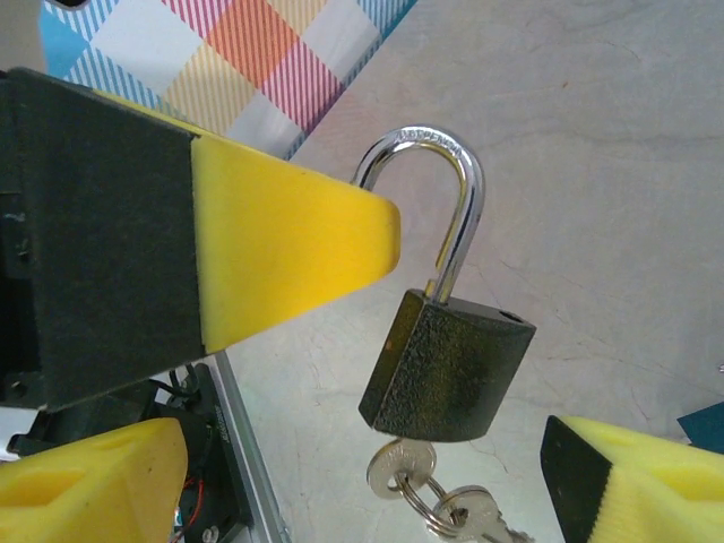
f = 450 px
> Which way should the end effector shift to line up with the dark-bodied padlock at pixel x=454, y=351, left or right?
Right for the dark-bodied padlock at pixel x=454, y=351.
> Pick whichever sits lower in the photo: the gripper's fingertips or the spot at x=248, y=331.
The gripper's fingertips are lower in the photo.
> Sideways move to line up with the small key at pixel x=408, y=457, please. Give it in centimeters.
About 1.0 cm to the right, I think.
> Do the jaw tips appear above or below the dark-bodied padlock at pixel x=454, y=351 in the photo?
The jaw tips appear below the dark-bodied padlock at pixel x=454, y=351 in the photo.
